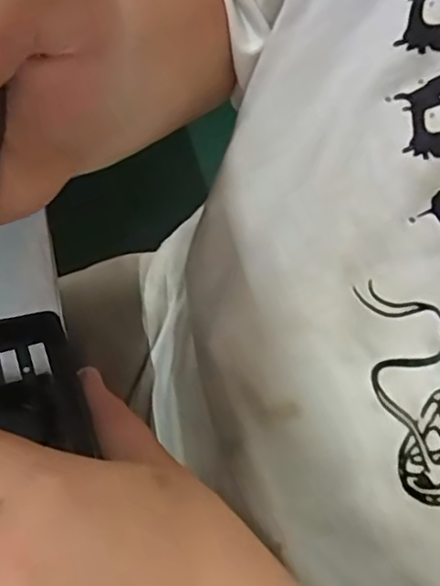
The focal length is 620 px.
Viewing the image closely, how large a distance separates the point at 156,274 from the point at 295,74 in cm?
22.4

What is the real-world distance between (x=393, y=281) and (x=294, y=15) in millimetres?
124

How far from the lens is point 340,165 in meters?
0.242

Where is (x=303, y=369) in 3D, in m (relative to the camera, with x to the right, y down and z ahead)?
(0.032, 0.031, 0.274)

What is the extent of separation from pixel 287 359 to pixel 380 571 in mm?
84

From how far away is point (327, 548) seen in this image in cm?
26.8

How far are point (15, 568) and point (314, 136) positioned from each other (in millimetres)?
186

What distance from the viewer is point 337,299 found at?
0.844 feet

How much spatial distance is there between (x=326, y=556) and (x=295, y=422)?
2.06 inches

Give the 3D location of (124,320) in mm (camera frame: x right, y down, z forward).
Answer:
(-70, 18, 435)

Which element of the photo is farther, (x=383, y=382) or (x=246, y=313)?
(x=246, y=313)

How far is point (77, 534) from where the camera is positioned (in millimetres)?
167

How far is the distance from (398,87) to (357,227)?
0.169 feet

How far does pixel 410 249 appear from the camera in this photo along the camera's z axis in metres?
0.232

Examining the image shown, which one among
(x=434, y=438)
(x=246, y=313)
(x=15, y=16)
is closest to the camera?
(x=15, y=16)

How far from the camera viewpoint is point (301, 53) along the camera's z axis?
25.1 cm

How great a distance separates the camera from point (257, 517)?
28.7 cm

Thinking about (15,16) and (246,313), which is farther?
(246,313)

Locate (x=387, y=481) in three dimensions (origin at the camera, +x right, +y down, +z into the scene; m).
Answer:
(0.057, 0.067, 0.244)

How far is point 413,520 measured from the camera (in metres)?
0.233

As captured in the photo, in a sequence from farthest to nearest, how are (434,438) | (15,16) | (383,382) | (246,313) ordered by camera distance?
(246,313) → (383,382) → (434,438) → (15,16)

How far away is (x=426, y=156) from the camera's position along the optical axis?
0.214m
